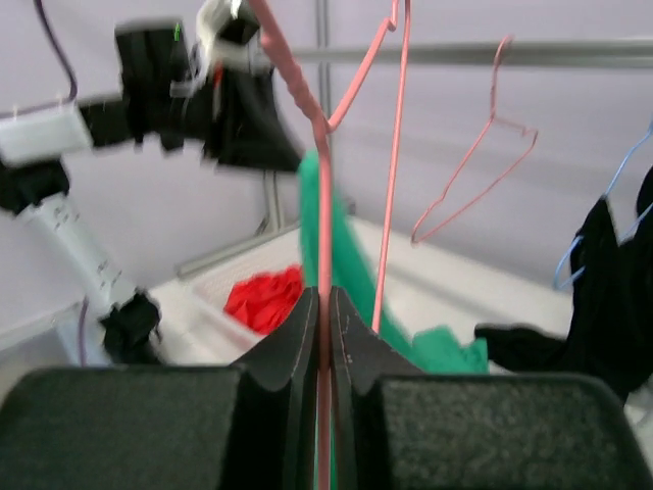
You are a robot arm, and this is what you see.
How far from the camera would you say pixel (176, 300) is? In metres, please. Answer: 0.91 metres
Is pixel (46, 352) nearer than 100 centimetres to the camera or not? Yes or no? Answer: Yes
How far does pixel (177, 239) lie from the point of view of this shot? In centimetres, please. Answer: 101 centimetres
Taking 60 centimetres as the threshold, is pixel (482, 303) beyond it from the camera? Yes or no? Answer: Yes
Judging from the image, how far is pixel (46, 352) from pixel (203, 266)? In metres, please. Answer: 0.37 metres
